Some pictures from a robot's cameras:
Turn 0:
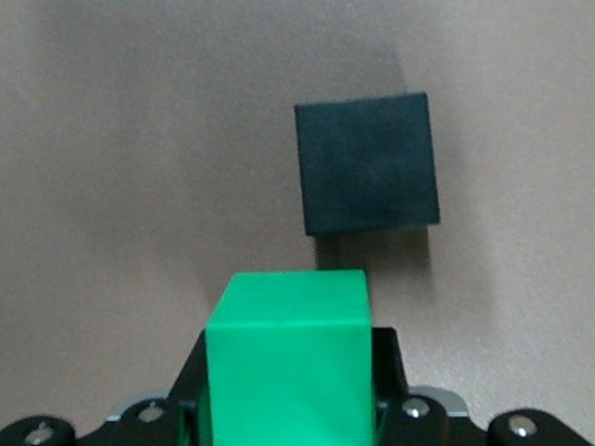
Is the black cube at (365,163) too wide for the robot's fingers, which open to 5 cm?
no
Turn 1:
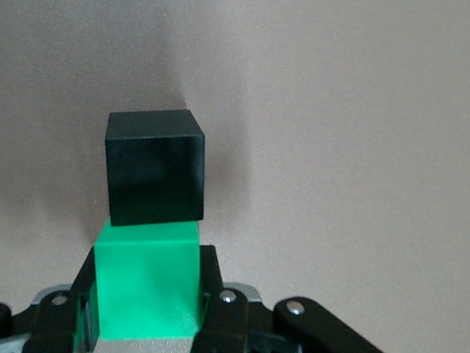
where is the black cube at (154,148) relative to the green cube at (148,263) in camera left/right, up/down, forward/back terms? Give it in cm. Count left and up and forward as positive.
(-0.2, 3.6, 0.5)
